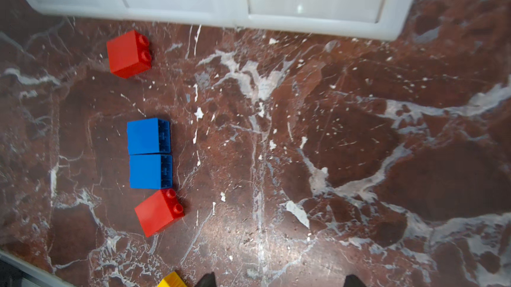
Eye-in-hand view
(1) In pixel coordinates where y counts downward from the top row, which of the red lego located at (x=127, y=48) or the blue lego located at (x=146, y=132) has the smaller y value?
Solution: the red lego
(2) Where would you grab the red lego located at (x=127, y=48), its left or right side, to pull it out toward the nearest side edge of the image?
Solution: left
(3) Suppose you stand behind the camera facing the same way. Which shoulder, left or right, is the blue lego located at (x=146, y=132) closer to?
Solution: left
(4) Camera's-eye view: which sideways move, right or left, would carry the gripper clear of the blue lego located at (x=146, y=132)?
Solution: right
